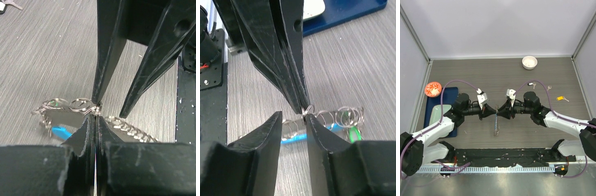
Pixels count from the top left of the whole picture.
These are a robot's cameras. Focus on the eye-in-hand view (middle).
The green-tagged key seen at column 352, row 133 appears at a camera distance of 27 cm.
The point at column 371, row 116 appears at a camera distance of 28 cm.
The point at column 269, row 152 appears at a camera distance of 8 cm.
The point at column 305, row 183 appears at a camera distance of 26 cm.
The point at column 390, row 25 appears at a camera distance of 37 cm.
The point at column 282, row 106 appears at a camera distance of 32 cm.
